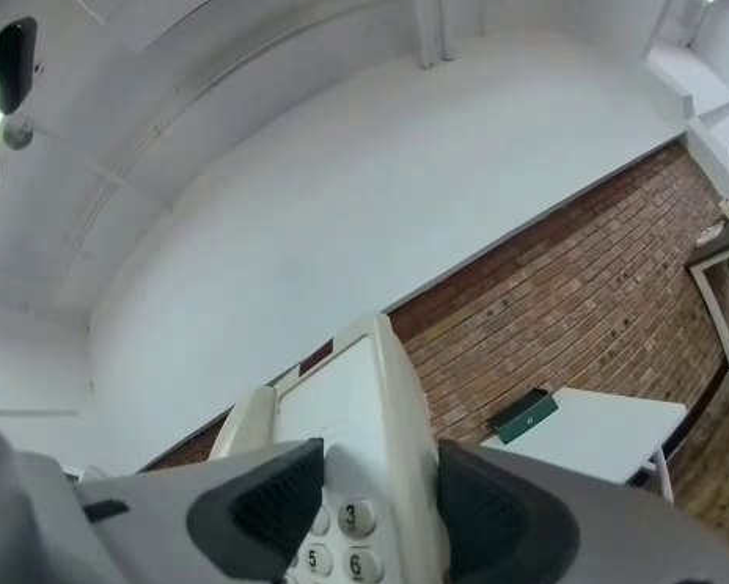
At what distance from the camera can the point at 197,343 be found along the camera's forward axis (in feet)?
3.810

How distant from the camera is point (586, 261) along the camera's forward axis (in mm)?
906

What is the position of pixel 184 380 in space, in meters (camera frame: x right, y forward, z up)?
(-1.036, 1.123, -0.469)

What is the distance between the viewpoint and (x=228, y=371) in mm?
1055

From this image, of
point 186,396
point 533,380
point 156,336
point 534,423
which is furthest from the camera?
point 156,336

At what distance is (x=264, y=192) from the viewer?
1.341 m

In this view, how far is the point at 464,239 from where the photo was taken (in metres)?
0.945

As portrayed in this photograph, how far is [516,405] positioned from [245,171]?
200.4 centimetres

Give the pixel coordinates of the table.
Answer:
[610,429]

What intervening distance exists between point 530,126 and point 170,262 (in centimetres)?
238.1

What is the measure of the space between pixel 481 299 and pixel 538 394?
470mm

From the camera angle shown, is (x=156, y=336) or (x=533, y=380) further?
(x=156, y=336)

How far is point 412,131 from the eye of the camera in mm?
1210

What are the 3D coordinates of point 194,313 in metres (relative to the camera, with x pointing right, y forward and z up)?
(-0.989, 1.227, -0.096)

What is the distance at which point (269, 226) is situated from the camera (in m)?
1.242

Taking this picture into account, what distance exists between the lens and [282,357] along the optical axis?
99.8cm

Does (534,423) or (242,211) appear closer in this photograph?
(534,423)

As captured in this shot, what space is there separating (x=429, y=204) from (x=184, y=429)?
175.4 cm
